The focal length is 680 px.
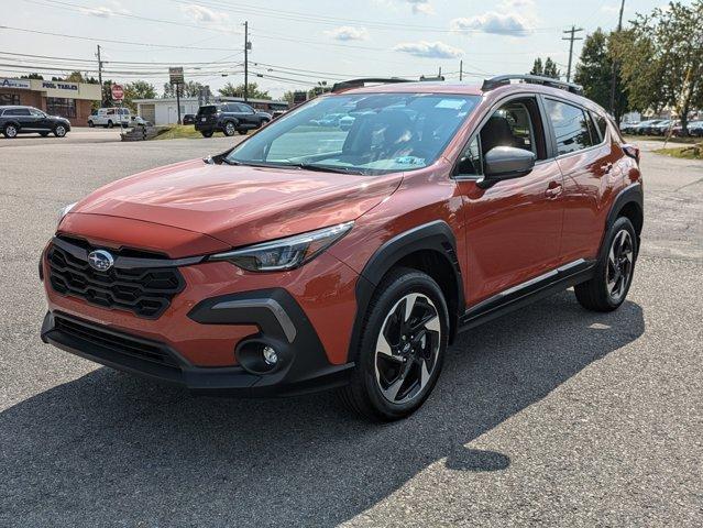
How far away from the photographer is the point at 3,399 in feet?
12.4

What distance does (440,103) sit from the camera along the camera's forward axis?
14.2ft

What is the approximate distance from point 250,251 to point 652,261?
20.5ft

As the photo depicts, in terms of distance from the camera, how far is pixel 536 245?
178 inches

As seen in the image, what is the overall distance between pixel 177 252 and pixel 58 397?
4.85 ft

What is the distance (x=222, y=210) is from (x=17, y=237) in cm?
610

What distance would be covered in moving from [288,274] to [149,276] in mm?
626

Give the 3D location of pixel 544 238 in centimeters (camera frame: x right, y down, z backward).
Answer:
(129, -17, -459)

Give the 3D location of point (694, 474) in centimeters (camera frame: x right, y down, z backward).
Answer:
(159, 98, -318)

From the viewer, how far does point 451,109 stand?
167 inches

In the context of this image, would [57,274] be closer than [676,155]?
Yes

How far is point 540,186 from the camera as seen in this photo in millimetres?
4500

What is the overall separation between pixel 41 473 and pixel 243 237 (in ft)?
4.57

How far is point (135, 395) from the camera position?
3877 mm

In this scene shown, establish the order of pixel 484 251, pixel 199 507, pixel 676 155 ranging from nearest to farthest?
pixel 199 507 → pixel 484 251 → pixel 676 155

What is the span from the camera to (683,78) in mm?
49812

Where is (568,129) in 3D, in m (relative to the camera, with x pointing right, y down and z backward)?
(1.63, -1.01, -5.15)

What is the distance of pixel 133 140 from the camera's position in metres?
37.0

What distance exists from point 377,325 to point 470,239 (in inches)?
36.0

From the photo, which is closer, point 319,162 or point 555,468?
point 555,468

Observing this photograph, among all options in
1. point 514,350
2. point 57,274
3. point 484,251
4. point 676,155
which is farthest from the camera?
point 676,155

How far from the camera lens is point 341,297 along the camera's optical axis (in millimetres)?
3104
